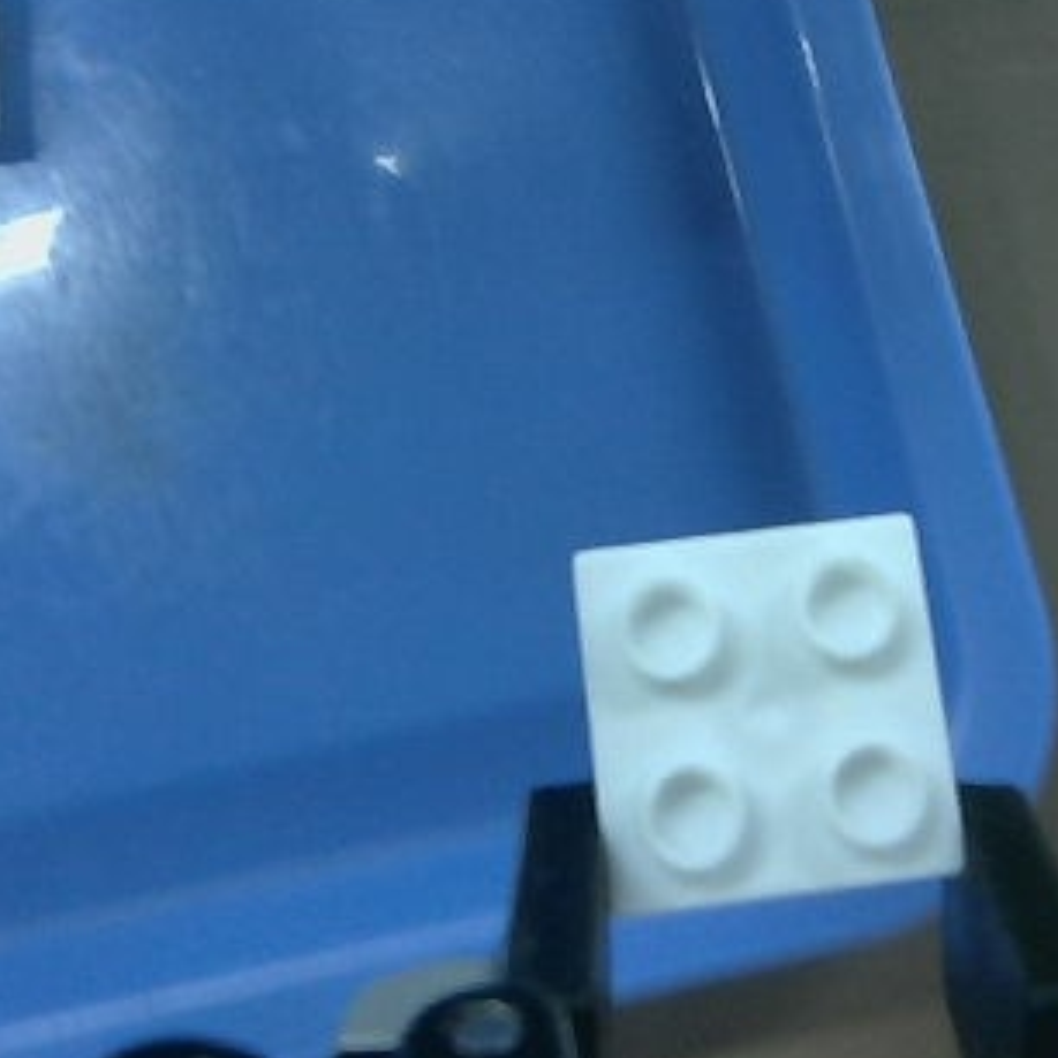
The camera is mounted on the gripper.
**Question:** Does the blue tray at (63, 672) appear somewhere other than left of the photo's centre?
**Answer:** no

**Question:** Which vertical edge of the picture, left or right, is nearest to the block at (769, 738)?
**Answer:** right

